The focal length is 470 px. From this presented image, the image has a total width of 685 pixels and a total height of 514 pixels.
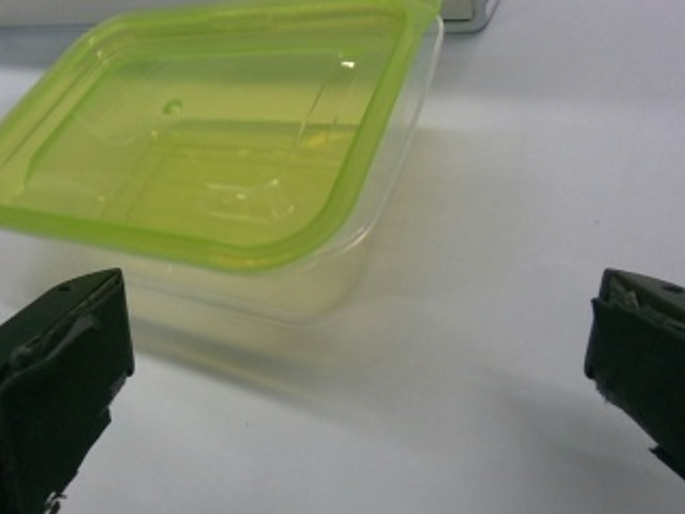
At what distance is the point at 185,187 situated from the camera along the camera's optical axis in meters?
0.195

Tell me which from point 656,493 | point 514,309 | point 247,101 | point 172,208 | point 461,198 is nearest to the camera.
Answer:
point 656,493

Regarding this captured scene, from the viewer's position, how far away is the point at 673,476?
11.1 centimetres

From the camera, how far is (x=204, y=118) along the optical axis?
8.41 inches

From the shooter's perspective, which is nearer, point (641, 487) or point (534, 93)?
point (641, 487)

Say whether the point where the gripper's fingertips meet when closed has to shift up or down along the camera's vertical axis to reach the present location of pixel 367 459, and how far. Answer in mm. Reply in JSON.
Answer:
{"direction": "down", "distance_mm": 48}

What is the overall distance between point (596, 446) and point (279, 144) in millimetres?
152

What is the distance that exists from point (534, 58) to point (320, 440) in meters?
0.169

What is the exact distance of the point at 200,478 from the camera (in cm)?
13.3

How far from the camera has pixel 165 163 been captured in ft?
0.670

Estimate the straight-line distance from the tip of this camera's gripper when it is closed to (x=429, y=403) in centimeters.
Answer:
4.4

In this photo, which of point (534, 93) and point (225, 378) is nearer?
point (225, 378)

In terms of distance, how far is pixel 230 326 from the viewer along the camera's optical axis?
0.514 feet

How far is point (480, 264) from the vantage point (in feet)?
0.492

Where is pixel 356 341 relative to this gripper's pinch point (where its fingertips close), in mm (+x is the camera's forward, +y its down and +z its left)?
(32, 20, -2)

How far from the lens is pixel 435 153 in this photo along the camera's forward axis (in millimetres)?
177

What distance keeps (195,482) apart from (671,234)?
0.157m

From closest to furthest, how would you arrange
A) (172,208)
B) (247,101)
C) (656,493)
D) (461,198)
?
1. (656,493)
2. (461,198)
3. (172,208)
4. (247,101)

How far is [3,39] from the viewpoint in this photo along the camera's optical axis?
32.7cm

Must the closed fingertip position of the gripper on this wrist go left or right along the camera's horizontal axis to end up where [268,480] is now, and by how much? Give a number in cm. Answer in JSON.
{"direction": "left", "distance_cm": 2.3}

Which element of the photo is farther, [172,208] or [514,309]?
[172,208]

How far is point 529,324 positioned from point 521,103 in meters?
0.091

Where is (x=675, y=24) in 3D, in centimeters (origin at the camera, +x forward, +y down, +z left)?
(18.7, -9.0, -12.9)

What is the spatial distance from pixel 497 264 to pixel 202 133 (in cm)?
14.1

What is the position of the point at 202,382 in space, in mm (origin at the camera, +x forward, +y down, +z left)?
(148, 41, 46)

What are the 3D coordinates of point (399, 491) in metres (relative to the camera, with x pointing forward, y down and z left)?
(0.120, 0.060, -0.014)

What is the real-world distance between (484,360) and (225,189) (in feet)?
0.390
